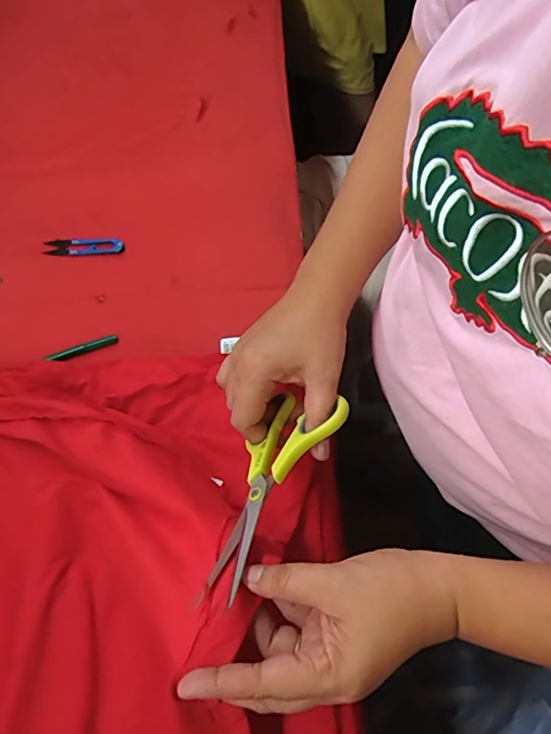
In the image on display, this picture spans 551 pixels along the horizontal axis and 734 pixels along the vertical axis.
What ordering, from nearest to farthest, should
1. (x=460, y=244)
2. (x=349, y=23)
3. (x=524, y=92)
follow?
(x=524, y=92) → (x=460, y=244) → (x=349, y=23)

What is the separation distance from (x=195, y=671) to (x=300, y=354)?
0.716 ft

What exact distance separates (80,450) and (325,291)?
261mm

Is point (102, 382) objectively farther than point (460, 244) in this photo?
Yes

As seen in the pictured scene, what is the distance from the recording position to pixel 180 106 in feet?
2.486

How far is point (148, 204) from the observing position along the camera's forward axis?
672 millimetres

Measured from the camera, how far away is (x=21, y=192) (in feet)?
2.166

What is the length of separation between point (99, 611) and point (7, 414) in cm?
21.1

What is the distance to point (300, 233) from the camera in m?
0.643

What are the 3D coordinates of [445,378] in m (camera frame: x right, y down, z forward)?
(0.111, 0.008, 0.319)

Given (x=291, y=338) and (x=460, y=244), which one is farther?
(x=291, y=338)

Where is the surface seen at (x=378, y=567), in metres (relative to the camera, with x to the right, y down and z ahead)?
(0.062, 0.121, 0.294)

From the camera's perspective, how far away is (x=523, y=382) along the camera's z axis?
0.767 feet

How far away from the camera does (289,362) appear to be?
374mm

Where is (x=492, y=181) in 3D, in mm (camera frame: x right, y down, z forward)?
(93, -79, 207)

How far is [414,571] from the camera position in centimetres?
29.2

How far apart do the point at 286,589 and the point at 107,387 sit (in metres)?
0.302

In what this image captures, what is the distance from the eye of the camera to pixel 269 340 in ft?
1.248

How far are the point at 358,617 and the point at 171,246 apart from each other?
50.4cm

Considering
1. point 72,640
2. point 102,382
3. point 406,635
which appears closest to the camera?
point 406,635

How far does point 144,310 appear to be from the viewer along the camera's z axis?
23.23 inches

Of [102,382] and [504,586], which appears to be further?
[102,382]

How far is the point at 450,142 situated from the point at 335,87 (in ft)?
3.628
